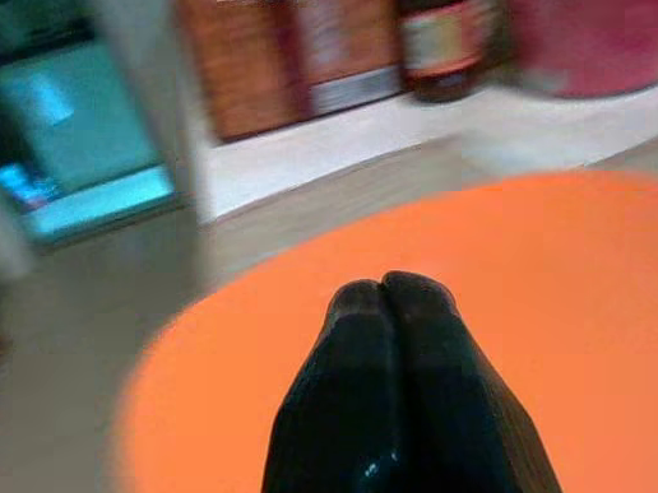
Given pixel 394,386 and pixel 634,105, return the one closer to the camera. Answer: pixel 394,386
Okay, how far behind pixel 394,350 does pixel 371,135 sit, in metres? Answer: 0.316
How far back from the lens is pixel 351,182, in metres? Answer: 0.320
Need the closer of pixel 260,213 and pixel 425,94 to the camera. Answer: pixel 260,213
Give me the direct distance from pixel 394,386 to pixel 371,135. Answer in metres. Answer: 0.339
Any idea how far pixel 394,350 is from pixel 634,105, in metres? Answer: 0.340
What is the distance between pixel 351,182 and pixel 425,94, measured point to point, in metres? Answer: 0.134
